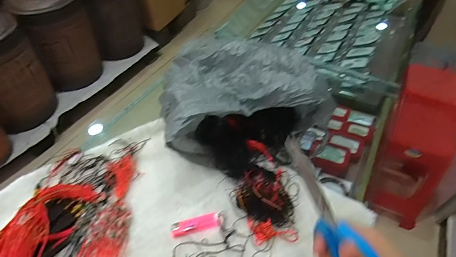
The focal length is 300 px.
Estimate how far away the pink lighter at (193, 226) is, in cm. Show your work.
Opposite edges: (170, 232), (220, 219)
True span ≈ 8.7 cm
Span in pixels = √((220 - 170)² + (232 - 219)²) = 52 px
Depth = focal length × true span / span in pixels = 300 × 8.7 / 52 = 50.2 cm
